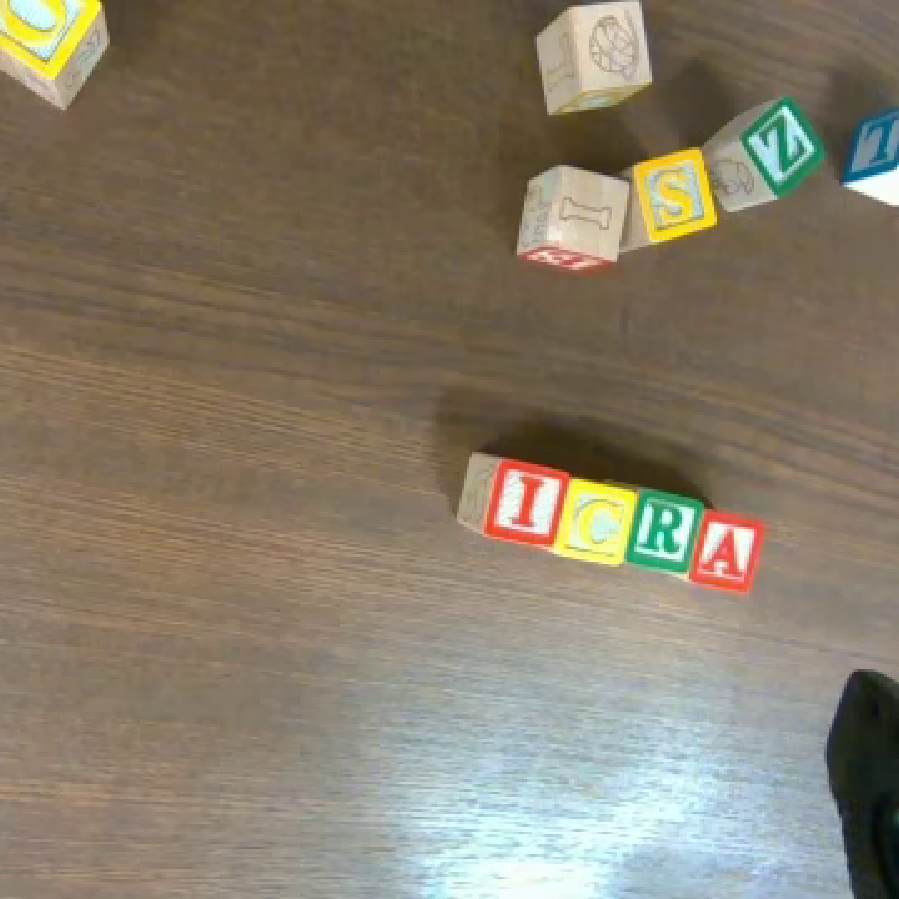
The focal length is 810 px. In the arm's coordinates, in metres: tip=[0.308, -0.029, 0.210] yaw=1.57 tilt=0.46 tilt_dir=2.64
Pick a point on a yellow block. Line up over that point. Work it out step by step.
Yellow block: pixel (598, 508)
Going straight down, the gripper lands at: (242, 506)
Gap right in the image ≈ 0.133 m
Gap up in the image ≈ 0.000 m
Image right, in the arm's axes = (cos(yaw), sin(yaw)) = (cos(1.57), sin(1.57)) = (0.001, 1.000)
Image up, in the arm's axes = (-sin(yaw), cos(yaw)) = (-1.000, 0.001)
Move = gap right · image right + gap up · image up = 0.133 · (0.001, 1.000) + 0.000 · (-1.000, 0.001) = (0.000, 0.133) m
Goal = tip + move = (0.308, -0.029) + (0.000, 0.133) = (0.308, 0.104) m
Length of the move = √(0.000² + 0.133²) = 0.133 m
Already lined up (within 0.02 m)? 0.133 ≥ 0.02, so no
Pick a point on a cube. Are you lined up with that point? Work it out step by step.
Cube: pixel (593, 51)
Going straight down, the gripper lands at: (242, 506)
Gap right in the image ≈ 0.125 m
Gap up in the image ≈ 0.170 m
Image right, in the arm's axes = (cos(yaw), sin(yaw)) = (cos(1.57), sin(1.57)) = (0.001, 1.000)
Image up, in the arm's axes = (-sin(yaw), cos(yaw)) = (-1.000, 0.001)
Move = gap right · image right + gap up · image up = 0.125 · (0.001, 1.000) + 0.170 · (-1.000, 0.001) = (-0.170, 0.125) m
Goal = tip + move = (0.308, -0.029) + (-0.170, 0.125) = (0.138, 0.096) m
Length of the move = √((-0.170)² + 0.125²) = 0.211 m
Lined up (within 0.02 m)? 0.211 ≥ 0.02, so no
